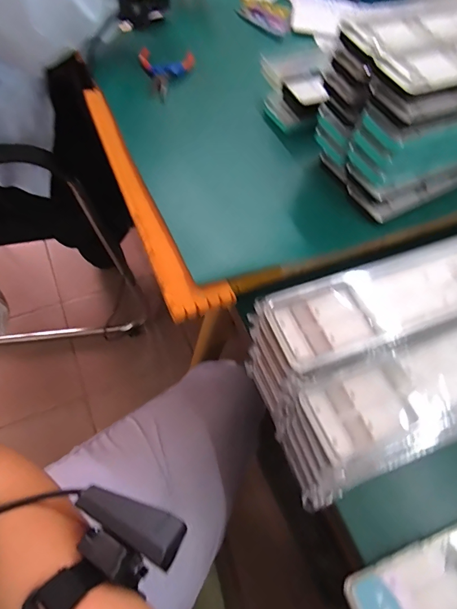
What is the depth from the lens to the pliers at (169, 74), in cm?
58.4
